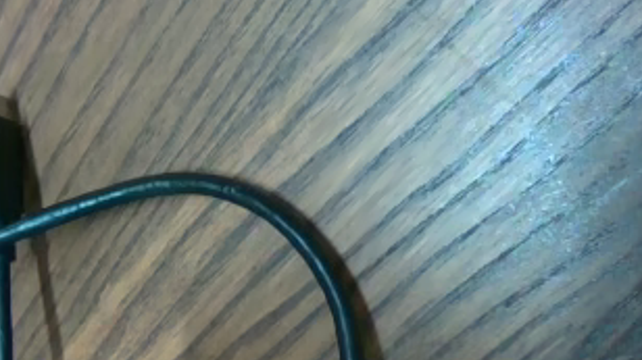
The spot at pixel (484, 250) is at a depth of 118 millimeters.
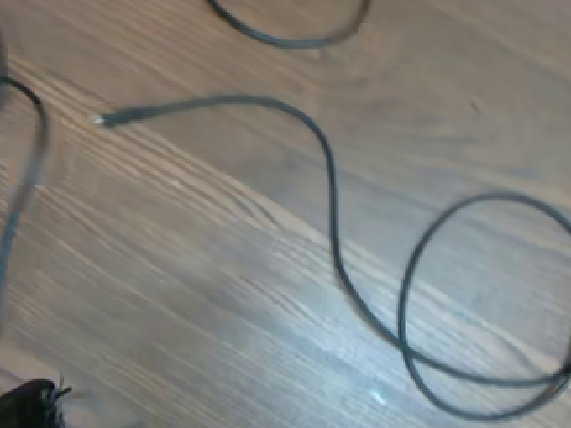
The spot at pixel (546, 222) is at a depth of 391 millimeters.
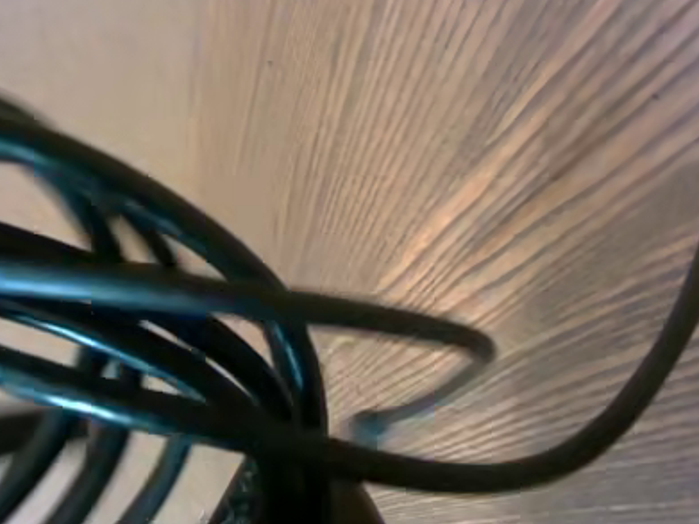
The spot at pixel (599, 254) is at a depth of 186 millimeters.
